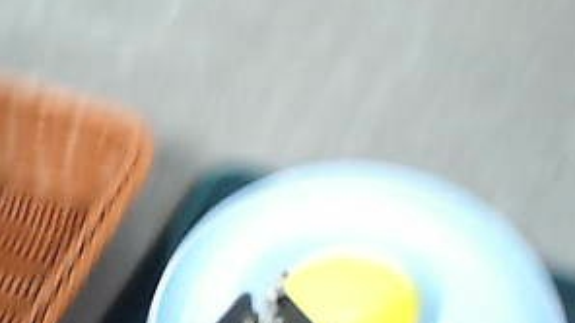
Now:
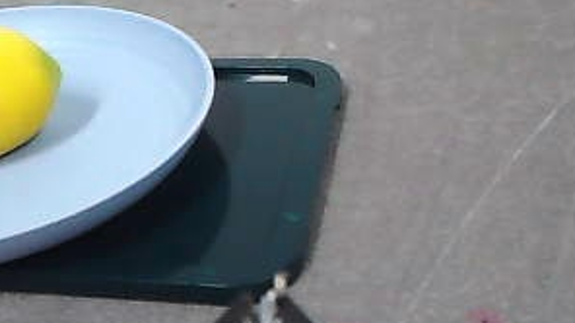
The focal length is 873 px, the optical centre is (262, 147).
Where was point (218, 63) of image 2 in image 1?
[554, 270]
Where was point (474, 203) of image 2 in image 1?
out of view
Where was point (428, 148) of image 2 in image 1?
out of view
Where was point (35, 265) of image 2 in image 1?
out of view
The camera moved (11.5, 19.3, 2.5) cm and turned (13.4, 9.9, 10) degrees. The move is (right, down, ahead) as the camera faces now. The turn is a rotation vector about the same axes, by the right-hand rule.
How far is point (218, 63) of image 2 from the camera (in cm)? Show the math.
In image 1: (554, 270)
Lens distortion: small
Without the rotation = (554, 270) rotated by (-13.4, -9.9, -10) degrees = (440, 436)
Disparity in y = 436 - 63 = 373 px
Pixels from centre = 436 - 147 = 289 px
Depth = (focal length · move down - pixels from centre · move ahead) / disparity = (873 · 19.3 - 289 · 2.5) / 373 = (16848.9 - 722.5) / 373 = 16126.4 / 373 = 43.2 cm
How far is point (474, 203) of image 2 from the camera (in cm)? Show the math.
In image 1: out of view, so can't triangulate
Estimated depth ≈ 33.8 cm
